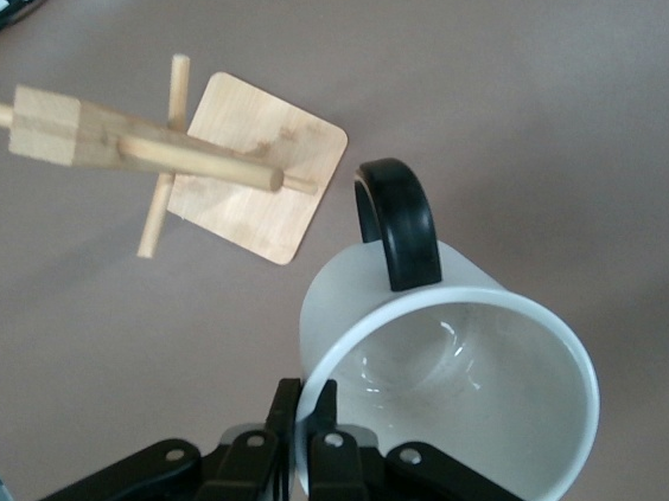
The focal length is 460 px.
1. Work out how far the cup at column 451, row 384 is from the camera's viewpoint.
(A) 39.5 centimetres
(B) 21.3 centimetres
(B) 21.3 centimetres
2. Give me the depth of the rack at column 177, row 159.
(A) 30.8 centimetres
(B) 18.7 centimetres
(B) 18.7 centimetres
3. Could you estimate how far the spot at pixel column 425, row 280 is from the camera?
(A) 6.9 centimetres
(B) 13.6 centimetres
(B) 13.6 centimetres
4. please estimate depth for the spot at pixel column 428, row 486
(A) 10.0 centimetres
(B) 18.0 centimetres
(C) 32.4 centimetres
(A) 10.0 centimetres
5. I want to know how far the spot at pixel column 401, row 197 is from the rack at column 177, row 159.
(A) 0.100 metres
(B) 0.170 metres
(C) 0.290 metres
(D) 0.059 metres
(A) 0.100 metres
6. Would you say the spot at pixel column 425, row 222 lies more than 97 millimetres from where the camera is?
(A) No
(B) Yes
(B) Yes
